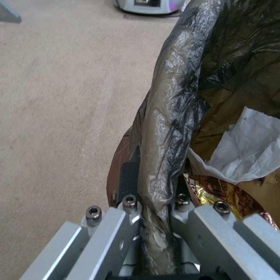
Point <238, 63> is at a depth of 8.1 in.
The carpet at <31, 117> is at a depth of 26.2 in.
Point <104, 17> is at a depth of 46.6 in.
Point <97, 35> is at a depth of 41.4 in.
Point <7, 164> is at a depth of 21.7 in.
